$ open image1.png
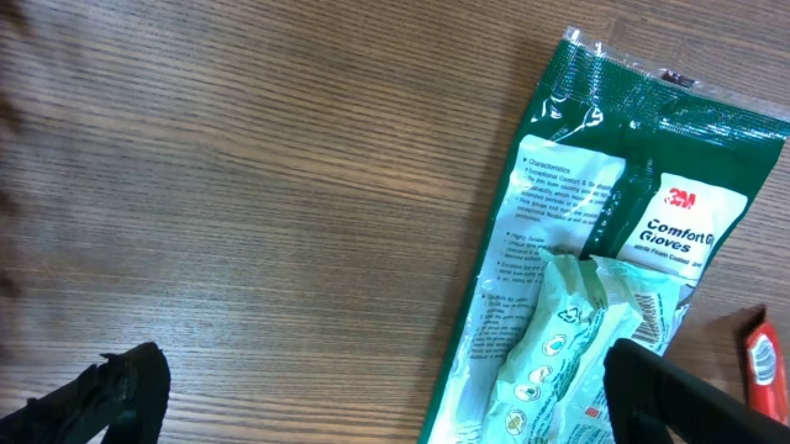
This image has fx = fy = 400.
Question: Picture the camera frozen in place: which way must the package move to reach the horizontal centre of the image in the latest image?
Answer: Left

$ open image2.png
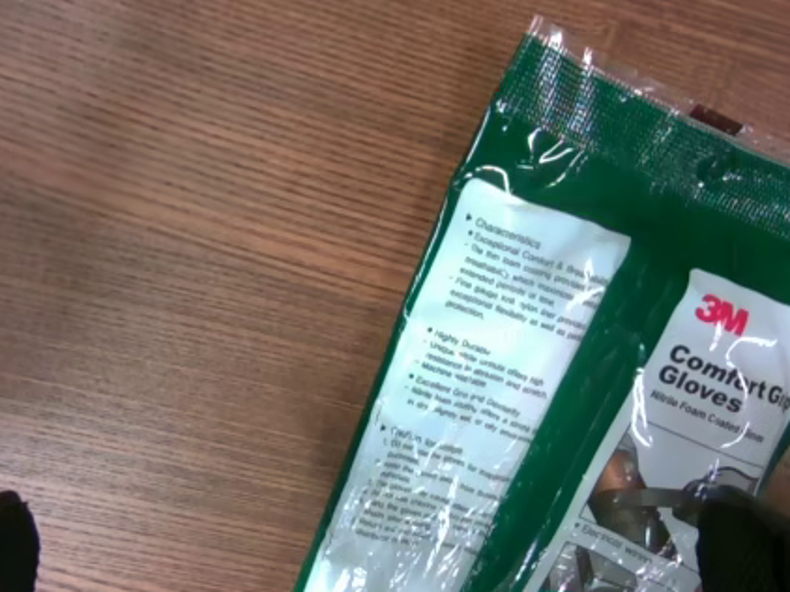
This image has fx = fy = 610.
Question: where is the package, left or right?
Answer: Right

